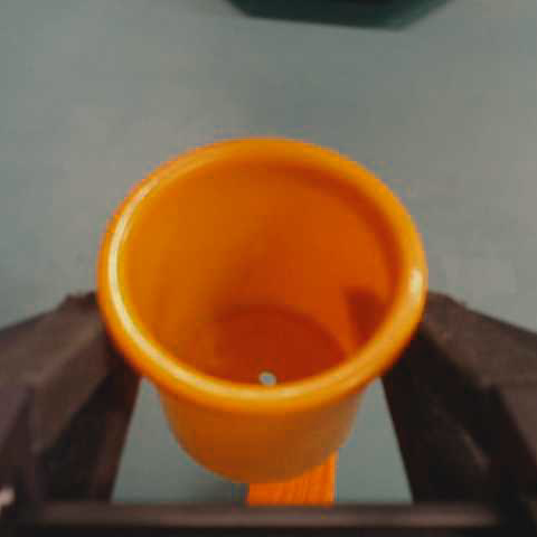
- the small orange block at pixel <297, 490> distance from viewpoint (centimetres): 19.8
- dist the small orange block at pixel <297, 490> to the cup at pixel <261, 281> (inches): 2.9
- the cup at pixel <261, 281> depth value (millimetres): 155
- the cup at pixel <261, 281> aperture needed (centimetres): 4.9
